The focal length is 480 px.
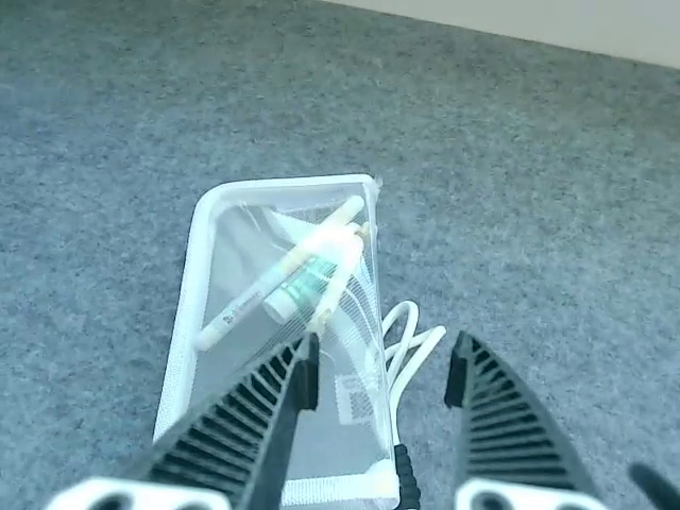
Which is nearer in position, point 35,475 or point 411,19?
point 35,475

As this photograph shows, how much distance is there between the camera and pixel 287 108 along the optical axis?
419 millimetres

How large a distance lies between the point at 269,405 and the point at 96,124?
389 mm

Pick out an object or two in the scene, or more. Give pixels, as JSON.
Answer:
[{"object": "pouch", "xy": [282, 320]}, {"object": "cord", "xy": [409, 340]}]

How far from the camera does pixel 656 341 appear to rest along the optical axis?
30.7 centimetres

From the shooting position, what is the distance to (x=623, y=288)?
327 millimetres

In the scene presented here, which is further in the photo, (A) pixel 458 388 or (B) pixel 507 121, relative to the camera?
(B) pixel 507 121

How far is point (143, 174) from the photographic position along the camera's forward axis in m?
0.368

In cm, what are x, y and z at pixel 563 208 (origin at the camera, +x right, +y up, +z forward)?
(16.0, 3.5, 36.4)

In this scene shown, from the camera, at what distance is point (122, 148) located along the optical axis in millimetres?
387

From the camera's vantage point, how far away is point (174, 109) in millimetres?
417

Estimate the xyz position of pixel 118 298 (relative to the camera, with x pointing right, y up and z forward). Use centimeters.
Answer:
(-14.8, -2.7, 30.5)

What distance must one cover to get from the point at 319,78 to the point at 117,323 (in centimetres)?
28.1

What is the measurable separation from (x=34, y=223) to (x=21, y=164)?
0.070m

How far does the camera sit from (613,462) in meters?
0.262

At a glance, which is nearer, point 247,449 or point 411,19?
point 247,449

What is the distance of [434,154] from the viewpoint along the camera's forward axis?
386 mm

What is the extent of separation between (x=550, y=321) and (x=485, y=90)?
0.233m
